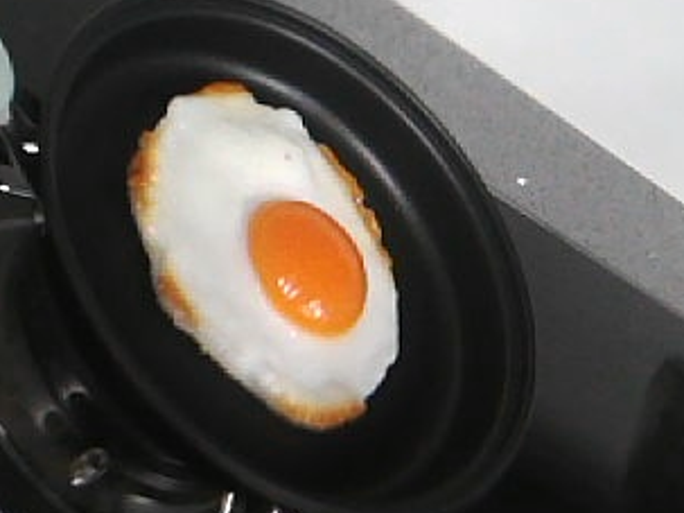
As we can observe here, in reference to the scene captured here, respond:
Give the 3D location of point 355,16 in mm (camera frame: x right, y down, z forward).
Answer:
(7, -117, 538)

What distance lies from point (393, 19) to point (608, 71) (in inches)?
4.97

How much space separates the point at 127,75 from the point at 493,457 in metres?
0.15

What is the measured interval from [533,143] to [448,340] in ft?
0.87

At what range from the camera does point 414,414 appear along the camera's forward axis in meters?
0.33

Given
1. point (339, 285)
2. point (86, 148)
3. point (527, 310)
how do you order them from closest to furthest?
point (86, 148) < point (339, 285) < point (527, 310)

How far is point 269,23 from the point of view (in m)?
0.35

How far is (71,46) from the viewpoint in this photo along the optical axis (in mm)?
281

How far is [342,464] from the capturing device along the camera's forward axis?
0.29 m

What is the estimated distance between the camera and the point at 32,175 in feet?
0.95

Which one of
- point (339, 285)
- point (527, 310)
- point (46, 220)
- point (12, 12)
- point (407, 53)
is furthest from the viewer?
point (407, 53)

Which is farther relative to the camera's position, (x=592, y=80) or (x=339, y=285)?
(x=592, y=80)

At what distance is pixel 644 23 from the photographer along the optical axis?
577mm

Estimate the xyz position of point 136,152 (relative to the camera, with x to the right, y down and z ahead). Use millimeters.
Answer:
(-57, -29, 305)

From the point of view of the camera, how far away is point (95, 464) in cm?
30.9

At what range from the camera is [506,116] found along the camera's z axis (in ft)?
1.93

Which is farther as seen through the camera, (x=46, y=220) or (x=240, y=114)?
(x=240, y=114)

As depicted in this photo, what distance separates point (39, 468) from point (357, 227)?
116 mm

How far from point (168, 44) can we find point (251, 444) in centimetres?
12.5

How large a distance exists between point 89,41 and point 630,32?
1.208 feet

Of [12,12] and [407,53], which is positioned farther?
[407,53]

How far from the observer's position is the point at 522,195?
1.831ft

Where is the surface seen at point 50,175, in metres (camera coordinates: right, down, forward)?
(-0.068, -0.019, 0.255)
